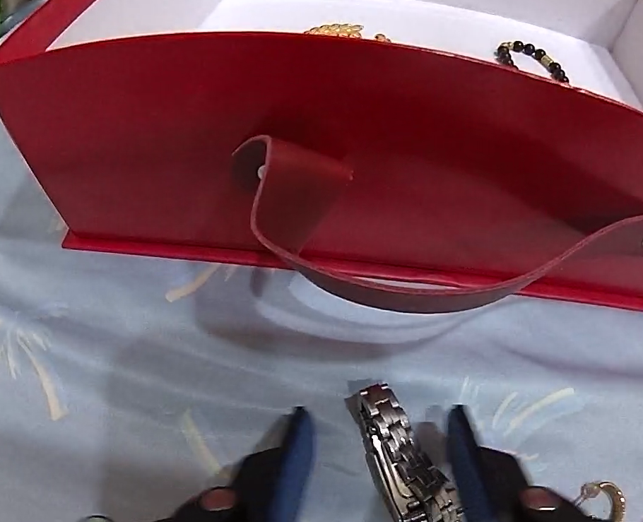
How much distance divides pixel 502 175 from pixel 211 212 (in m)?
0.09

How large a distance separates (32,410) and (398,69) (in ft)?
0.50

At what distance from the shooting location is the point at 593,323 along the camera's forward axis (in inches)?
5.89

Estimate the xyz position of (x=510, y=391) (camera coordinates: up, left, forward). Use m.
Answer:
(-0.043, -0.062, 0.130)

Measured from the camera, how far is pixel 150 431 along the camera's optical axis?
12.0 cm

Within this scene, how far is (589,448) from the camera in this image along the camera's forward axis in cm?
11.7

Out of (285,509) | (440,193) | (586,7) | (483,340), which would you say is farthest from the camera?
(586,7)

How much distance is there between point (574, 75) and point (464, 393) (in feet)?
0.80

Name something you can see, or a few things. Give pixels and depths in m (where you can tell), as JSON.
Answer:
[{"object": "red box", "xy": [448, 143], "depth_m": 0.107}, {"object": "gold bangle", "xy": [338, 32]}, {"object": "silver watch", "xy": [419, 502], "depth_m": 0.106}, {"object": "black bead bracelet", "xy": [533, 52]}]

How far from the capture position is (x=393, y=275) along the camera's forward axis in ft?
0.52

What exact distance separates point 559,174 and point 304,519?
0.398ft

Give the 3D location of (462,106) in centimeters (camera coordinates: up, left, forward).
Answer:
(3.8, -3.3, 9.6)

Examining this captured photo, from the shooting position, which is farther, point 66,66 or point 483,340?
point 483,340

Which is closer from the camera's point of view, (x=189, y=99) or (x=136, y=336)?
(x=189, y=99)

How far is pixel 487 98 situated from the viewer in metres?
0.09

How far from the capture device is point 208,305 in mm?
149

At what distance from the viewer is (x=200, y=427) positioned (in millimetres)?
122

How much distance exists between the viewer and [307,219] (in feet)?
0.37
